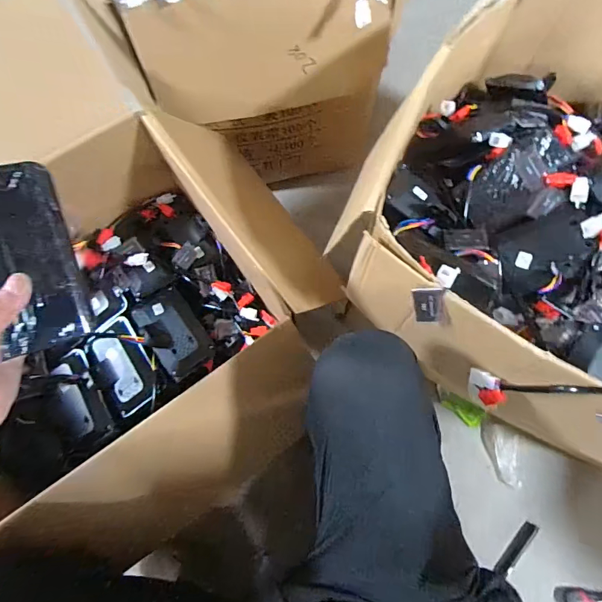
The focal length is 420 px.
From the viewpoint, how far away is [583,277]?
21.27 inches

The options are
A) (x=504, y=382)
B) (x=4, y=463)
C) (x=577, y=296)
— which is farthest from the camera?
(x=4, y=463)

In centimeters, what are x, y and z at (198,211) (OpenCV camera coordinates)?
(-19.9, -17.7, 80.4)

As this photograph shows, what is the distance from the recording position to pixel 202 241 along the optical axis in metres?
0.817

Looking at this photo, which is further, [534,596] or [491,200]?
[534,596]

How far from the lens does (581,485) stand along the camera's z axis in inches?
32.84

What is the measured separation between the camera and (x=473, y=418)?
0.868 meters

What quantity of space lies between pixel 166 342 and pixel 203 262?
0.168m

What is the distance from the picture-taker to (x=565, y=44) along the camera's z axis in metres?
0.648

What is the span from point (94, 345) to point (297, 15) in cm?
67.3

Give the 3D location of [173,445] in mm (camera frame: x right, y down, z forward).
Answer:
(-158, 176, 542)

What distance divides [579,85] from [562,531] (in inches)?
31.86

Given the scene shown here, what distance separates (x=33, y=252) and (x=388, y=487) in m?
0.414

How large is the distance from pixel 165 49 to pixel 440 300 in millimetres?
566

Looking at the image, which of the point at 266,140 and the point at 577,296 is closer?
the point at 577,296

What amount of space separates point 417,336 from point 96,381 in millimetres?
563

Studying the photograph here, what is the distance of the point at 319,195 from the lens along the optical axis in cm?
101.1

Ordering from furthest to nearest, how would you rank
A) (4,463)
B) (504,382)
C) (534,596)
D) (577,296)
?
1. (534,596)
2. (4,463)
3. (577,296)
4. (504,382)

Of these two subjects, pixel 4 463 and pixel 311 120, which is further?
pixel 311 120

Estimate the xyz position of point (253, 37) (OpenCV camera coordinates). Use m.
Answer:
(-0.076, -0.425, 0.638)

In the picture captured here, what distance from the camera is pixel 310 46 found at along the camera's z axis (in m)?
0.666

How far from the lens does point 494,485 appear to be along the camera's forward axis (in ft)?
2.770

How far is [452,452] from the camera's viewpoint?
33.99 inches
